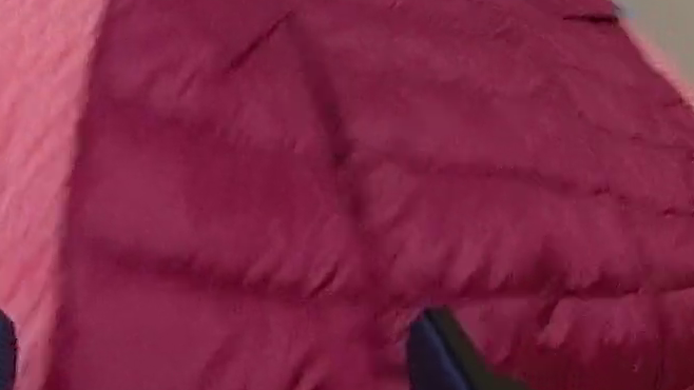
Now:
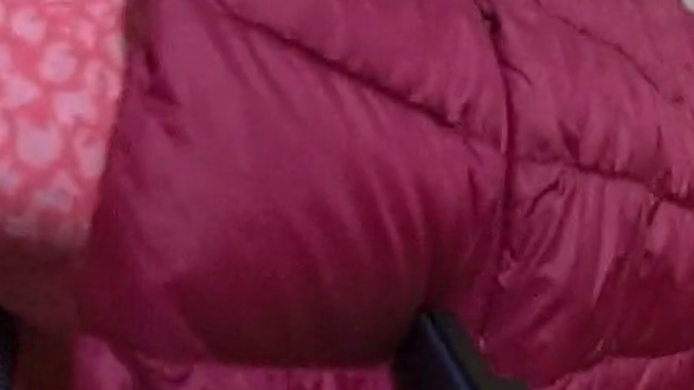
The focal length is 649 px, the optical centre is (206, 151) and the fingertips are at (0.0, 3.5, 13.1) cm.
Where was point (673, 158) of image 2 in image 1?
[572, 258]
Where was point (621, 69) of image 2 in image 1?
[511, 192]
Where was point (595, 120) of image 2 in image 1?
[465, 257]
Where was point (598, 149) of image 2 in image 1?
[467, 281]
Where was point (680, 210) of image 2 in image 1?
[587, 300]
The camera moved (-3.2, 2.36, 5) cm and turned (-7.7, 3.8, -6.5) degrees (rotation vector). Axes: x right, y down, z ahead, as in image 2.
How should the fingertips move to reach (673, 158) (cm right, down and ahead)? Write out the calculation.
Same point in image 1: (572, 258)
Lens distortion: too large to triangulate
Depth ≈ 16.2 cm
Right of the camera ≈ 14.4 cm
Down from the camera ≈ 0.2 cm
Offset = (right, down, depth) − fingertips = (14.4, 0.2, 16.2) − (0.0, 3.5, 13.1) = (14.4, -3.3, 3.1) cm
Between the fingers? no
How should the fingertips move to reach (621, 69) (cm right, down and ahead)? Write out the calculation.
Same point in image 1: (511, 192)
Lens distortion: too large to triangulate
Depth ≈ 16.3 cm
Right of the camera ≈ 12.3 cm
Down from the camera ≈ -2.5 cm
Offset = (right, down, depth) − fingertips = (12.3, -2.5, 16.3) − (0.0, 3.5, 13.1) = (12.3, -6.0, 3.2) cm
Between the fingers? no
